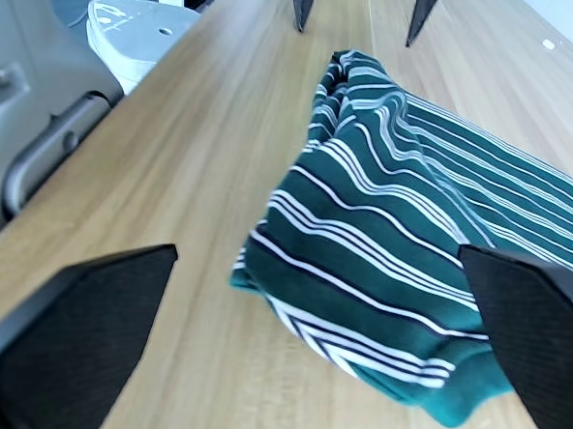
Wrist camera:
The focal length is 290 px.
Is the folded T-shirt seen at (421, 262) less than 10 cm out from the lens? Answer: no
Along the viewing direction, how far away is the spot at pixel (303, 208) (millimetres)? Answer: Depth: 141 mm.
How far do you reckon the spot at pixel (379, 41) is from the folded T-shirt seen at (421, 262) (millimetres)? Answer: ~309 mm
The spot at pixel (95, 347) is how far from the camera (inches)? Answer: Approximately 2.3 in.
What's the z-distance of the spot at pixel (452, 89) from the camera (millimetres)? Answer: It's roughly 331 mm from the lens.
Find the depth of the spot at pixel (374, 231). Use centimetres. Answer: Looks like 14.4 cm.
